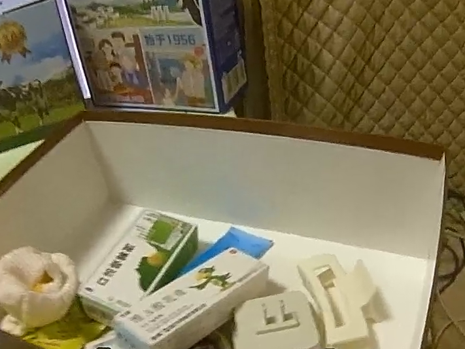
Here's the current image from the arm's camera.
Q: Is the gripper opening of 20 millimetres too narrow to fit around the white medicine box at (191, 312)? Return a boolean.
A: True
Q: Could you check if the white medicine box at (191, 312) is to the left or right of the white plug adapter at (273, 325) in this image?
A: Left
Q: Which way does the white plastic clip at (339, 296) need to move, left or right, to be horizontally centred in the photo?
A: Left
